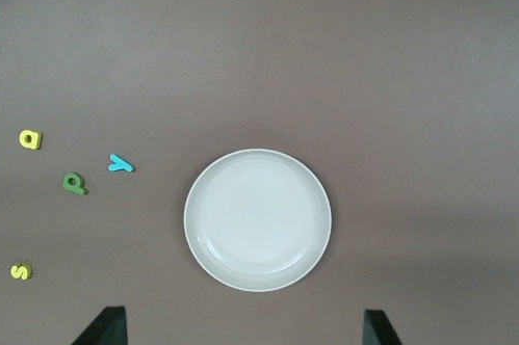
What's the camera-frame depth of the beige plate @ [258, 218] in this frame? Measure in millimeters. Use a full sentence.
In camera coordinates, the beige plate @ [258, 218] has a depth of 560 mm.
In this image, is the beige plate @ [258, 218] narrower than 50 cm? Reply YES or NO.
YES
